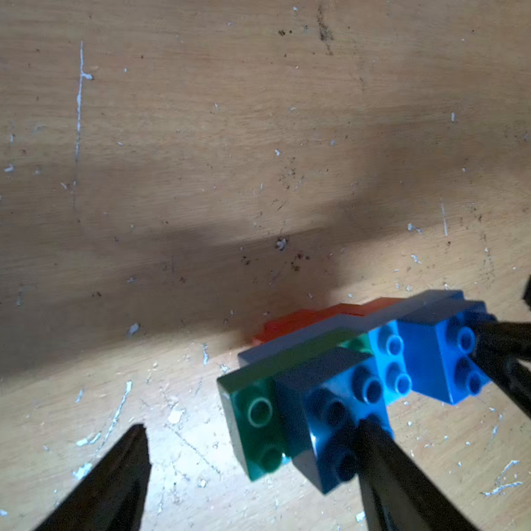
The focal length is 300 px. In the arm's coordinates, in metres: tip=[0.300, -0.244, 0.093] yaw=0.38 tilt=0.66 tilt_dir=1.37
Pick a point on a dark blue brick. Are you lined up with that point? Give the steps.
Dark blue brick: pixel (332, 409)
Where the gripper would land if lowered straight down: (245, 436)
Gap right in the image ~ 0.020 m
Gap up in the image ~ 0.012 m
Image right, in the arm's axes = (cos(yaw), sin(yaw)) = (cos(0.38), sin(0.38)) = (0.929, 0.371)
Image up, in the arm's axes = (-sin(yaw), cos(yaw)) = (-0.371, 0.929)
Move = gap right * image right + gap up * image up = 0.020 * (0.929, 0.371) + 0.012 * (-0.371, 0.929) = (0.014, 0.019) m
New position = tip + move = (0.300, -0.244) + (0.014, 0.019) = (0.314, -0.225) m
Distance to move = sqrt(0.014**2 + 0.019**2) = 0.024 m
Lined up (within 0.02 m)? 0.024 >= 0.02, so no
